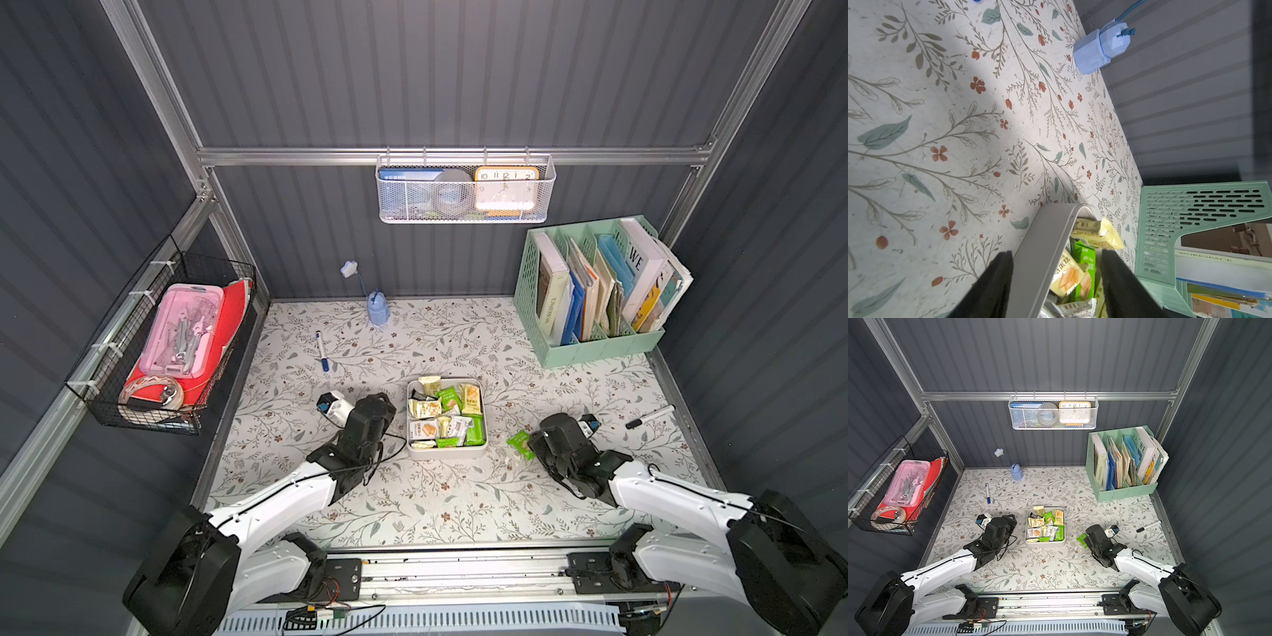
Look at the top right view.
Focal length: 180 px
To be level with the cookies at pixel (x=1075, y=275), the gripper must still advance 7 centimeters.
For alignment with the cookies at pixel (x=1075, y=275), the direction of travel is right.
